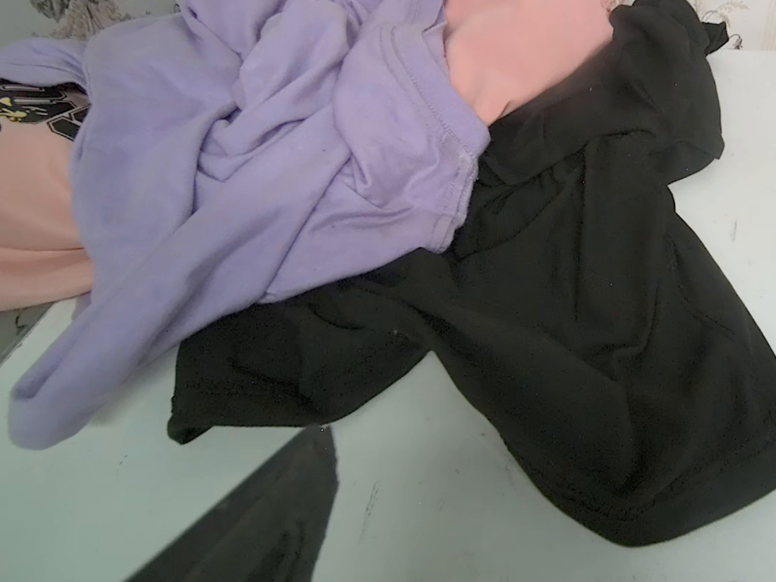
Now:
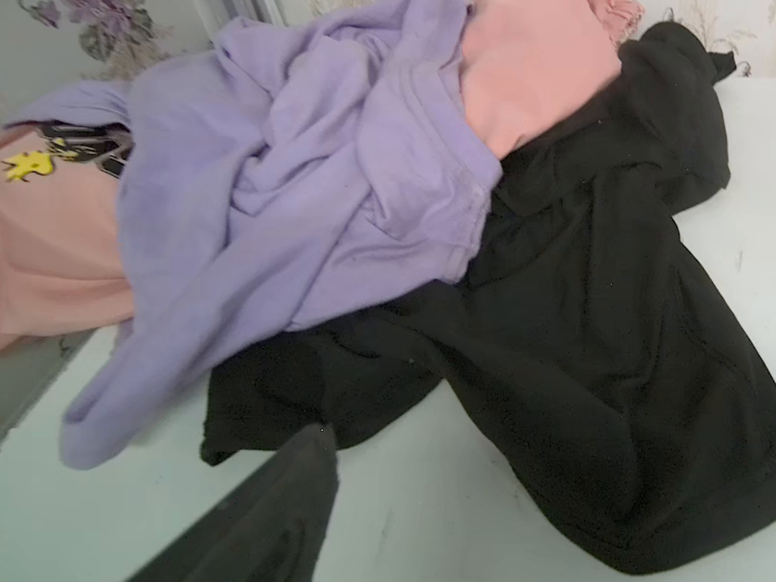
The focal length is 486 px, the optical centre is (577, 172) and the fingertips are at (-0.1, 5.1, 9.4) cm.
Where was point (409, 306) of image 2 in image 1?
[393, 275]
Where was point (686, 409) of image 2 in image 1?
[683, 379]
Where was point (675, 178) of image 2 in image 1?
[668, 147]
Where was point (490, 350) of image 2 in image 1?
[479, 320]
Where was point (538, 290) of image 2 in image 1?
[528, 259]
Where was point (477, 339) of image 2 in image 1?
[465, 309]
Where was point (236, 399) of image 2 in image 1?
[207, 374]
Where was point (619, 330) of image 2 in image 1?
[613, 300]
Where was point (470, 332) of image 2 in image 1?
[458, 303]
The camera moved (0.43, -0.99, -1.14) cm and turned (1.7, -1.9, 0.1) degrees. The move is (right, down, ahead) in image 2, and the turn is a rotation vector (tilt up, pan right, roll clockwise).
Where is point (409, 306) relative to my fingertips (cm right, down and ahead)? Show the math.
In image 1: (393, 275)
Lens distortion: small, but non-square pixels can throw off triangulation
Estimated depth ~ 24.7 cm
Right of the camera ~ -8.5 cm
Down from the camera ~ 6.4 cm
From the fingertips = (right, down, depth) - fingertips = (-8.5, 6.4, 24.7) - (-0.1, 5.1, 9.4) = (-8.4, 1.3, 15.3) cm
Between the fingers? no
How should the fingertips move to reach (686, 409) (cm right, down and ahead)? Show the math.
In image 1: (683, 379)
Lens distortion: small
Corrected for the turn = (683, 379) rotated by (-1.7, 1.9, -0.1) degrees = (702, 398)
Disparity in x = 702 - 686 = 16 px
Pixels from centre = 702 - 577 = 125 px
Depth = (focal length * move right - pixels from centre * move ahead) / disparity = (486 * 0.43 - 125 * (-1.14)) / 16 = (208.98 - (-142.5)) / 16 = 351.48 / 16 = 22.0 cm
Right of the camera ~ 4.9 cm
Down from the camera ~ 10.0 cm
From the fingertips = (right, down, depth) - fingertips = (4.9, 10.0, 22.0) - (-0.1, 5.1, 9.4) = (5.0, 4.9, 12.6) cm
Between the fingers? no
